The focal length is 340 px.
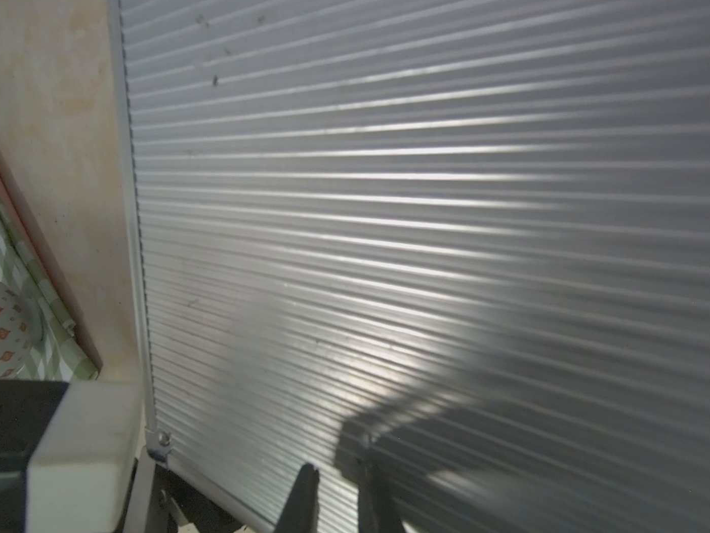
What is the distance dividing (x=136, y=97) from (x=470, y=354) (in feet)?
0.427

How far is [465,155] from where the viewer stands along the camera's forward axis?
6.5 centimetres

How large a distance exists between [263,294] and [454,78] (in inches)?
2.76

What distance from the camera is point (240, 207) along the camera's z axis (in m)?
0.097

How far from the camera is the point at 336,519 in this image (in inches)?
3.83

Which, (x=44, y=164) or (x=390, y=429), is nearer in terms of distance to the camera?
(x=390, y=429)

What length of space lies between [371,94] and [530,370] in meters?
0.061

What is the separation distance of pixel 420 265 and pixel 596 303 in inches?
1.23

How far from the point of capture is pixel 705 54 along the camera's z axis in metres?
0.048

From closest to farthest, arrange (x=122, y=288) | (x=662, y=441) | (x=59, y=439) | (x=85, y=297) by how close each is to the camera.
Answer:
1. (x=662, y=441)
2. (x=59, y=439)
3. (x=122, y=288)
4. (x=85, y=297)

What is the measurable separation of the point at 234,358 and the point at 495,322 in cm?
8.2

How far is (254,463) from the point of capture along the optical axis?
0.114 metres

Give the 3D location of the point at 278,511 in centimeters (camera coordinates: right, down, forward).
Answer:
(-2.6, 7.6, 11.2)

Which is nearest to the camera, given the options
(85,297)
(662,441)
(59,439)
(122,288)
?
(662,441)

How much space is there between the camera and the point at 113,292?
0.678 feet

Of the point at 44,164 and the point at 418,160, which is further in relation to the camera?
the point at 44,164

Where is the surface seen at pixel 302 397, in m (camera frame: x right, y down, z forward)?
(-0.016, 0.036, 0.100)

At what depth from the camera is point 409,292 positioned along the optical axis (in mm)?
77

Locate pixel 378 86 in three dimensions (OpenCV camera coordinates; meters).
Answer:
(0.005, -0.035, 0.071)

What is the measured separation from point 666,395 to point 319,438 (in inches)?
3.10

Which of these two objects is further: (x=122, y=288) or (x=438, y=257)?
(x=122, y=288)

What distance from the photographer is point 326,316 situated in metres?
0.089

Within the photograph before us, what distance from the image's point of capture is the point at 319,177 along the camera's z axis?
3.23 inches
